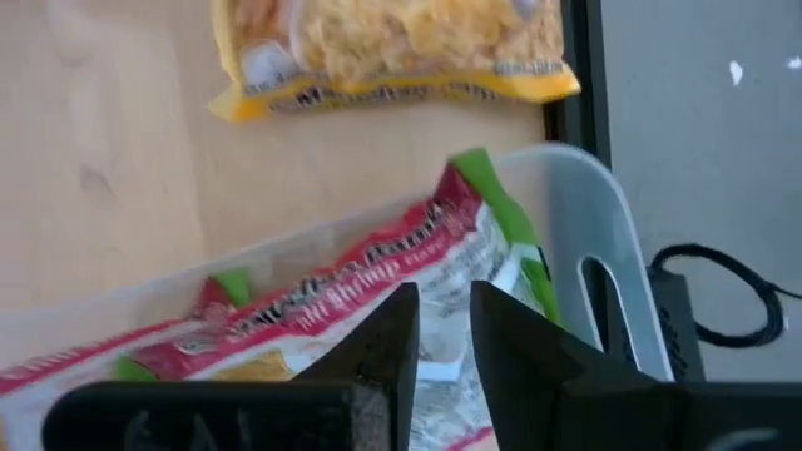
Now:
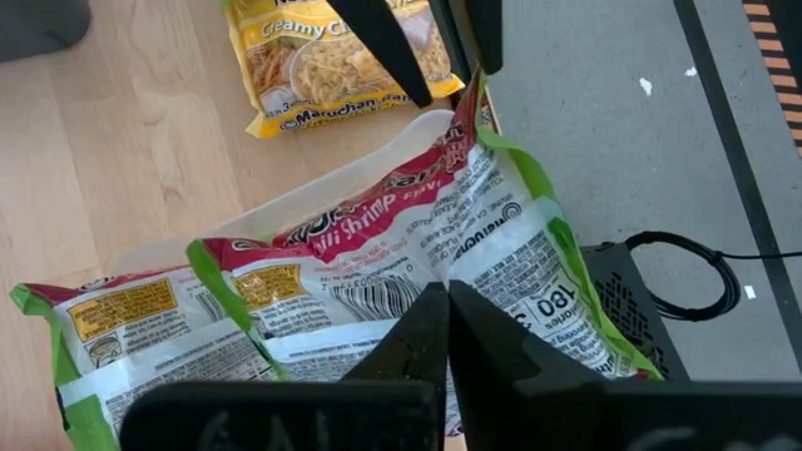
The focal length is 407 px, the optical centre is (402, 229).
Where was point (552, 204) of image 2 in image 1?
moved
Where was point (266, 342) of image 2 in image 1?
out of view
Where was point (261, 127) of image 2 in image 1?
[236, 104]
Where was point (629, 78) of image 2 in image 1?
[723, 61]
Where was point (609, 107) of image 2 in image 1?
[687, 91]
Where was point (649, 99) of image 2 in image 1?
[736, 89]
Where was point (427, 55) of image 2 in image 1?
[532, 26]
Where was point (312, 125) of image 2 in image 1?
[322, 109]
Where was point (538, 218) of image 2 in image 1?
moved
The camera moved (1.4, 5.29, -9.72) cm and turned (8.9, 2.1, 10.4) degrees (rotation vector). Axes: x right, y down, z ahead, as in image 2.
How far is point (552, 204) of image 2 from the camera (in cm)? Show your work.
In image 1: it moved, so can't triangulate
Depth ≈ 10.6 cm
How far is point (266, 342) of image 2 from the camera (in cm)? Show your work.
In image 1: out of view, so can't triangulate
Depth ≈ 14.2 cm
